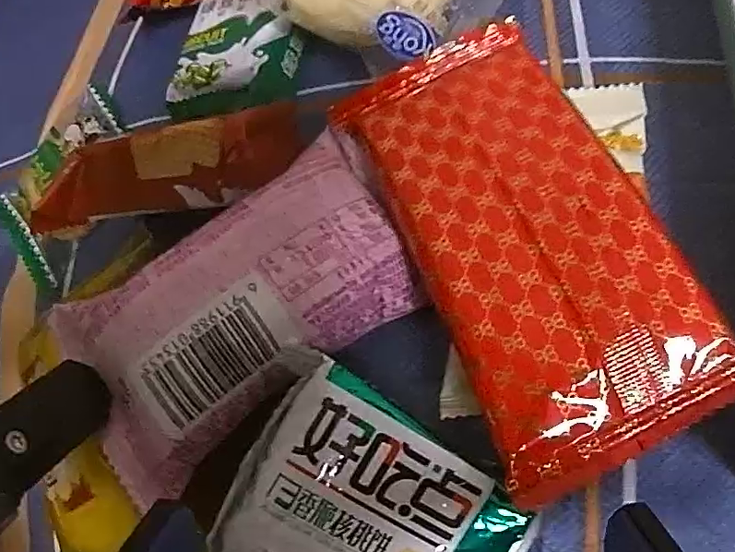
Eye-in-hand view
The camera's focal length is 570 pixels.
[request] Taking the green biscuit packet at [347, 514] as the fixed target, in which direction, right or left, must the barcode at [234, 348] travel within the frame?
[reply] right
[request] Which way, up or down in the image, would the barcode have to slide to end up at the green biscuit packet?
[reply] down
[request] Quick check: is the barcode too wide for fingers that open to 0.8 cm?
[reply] yes
